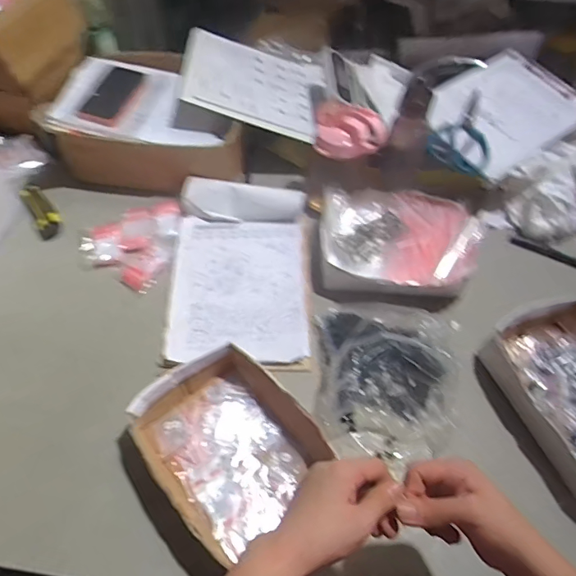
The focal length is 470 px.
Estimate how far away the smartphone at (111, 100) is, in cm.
85.9
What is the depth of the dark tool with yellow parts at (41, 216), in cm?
84.6
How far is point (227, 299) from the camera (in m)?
0.754
